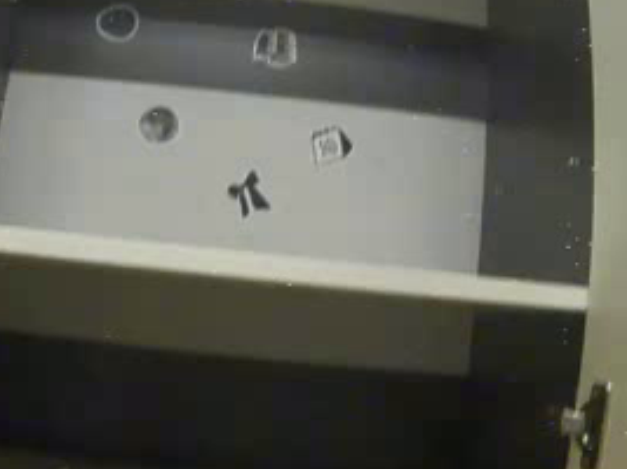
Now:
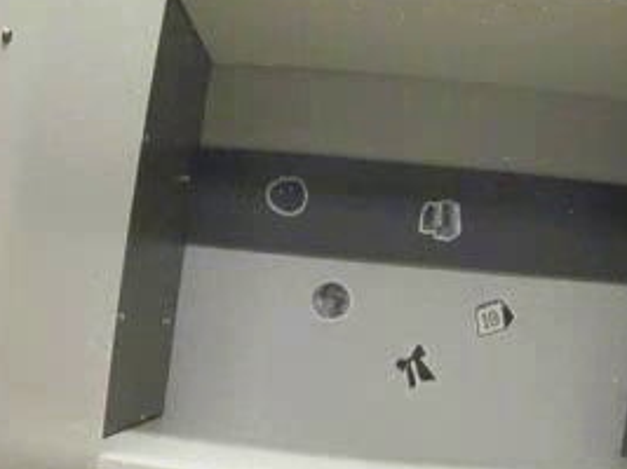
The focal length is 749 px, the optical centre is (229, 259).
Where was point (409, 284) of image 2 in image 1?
[242, 111]
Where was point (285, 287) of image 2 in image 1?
[111, 110]
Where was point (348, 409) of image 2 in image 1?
[177, 228]
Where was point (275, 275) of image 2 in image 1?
[102, 99]
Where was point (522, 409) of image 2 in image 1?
[364, 236]
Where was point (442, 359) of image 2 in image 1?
[277, 187]
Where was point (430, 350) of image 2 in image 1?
[264, 177]
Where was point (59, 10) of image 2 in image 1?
out of view
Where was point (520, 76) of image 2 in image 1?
out of view
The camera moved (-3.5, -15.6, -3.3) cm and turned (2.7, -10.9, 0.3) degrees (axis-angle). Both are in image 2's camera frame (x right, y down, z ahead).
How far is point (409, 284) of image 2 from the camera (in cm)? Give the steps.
Match in image 1: (242, 111)
Lens distortion: too large to triangulate
Depth ~ 73.0 cm
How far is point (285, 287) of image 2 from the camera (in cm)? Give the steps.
Match in image 1: (111, 110)
Lens distortion: too large to triangulate
Depth ~ 74.9 cm
